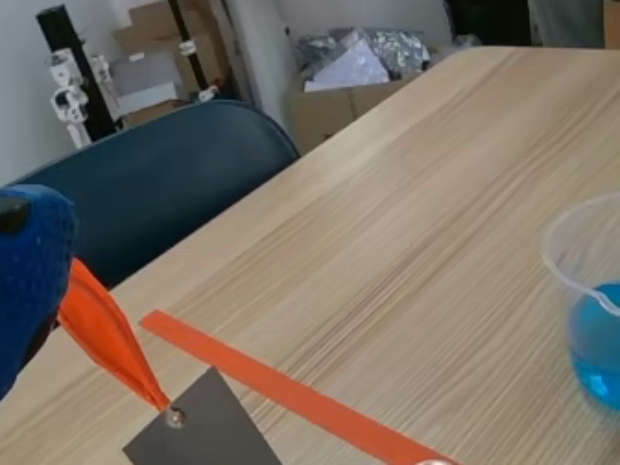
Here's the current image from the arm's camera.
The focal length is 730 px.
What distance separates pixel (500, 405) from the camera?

39.4 centimeters

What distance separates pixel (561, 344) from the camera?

42.4 centimeters

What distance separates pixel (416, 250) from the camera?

54.1 centimeters

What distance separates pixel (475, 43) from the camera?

252.3 centimeters

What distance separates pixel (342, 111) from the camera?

232.3 centimeters

